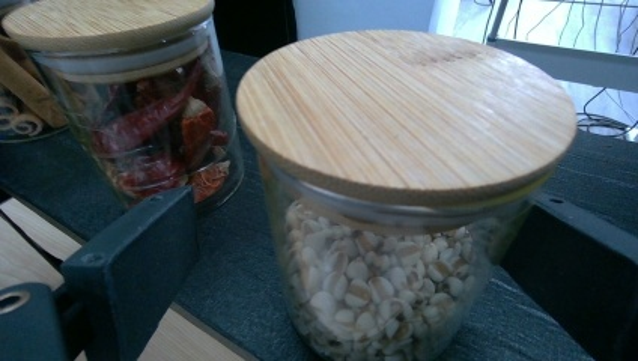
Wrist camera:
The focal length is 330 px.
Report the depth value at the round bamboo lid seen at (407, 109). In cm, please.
5.8
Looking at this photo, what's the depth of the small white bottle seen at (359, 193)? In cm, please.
not in the image
